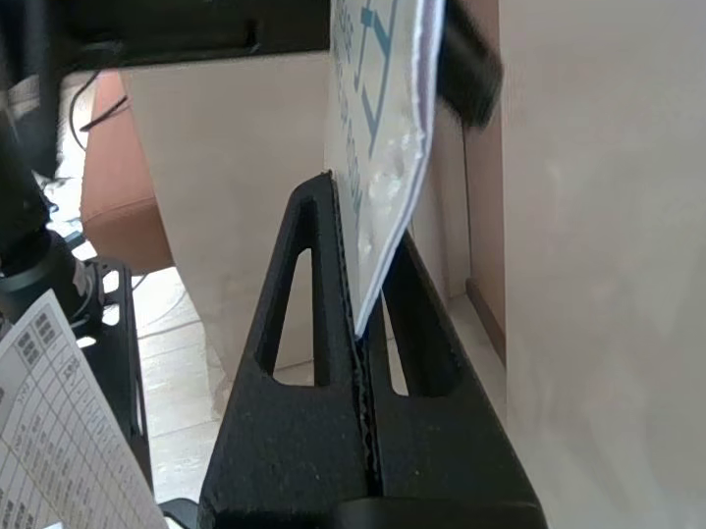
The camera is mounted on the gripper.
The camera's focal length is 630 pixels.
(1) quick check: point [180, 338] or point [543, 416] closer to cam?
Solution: Point [543, 416], I think.
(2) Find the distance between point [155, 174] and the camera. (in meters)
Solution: 0.878 metres.
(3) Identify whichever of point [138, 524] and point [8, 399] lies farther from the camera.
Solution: That's point [138, 524].
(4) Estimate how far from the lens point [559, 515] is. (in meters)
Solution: About 0.922 metres from the camera.
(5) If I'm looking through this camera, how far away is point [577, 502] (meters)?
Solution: 0.831 metres, roughly.
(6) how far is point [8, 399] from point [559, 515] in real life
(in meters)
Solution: Best guess: 0.863 metres.
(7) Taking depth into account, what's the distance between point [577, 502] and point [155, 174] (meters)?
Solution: Close to 0.704 metres.
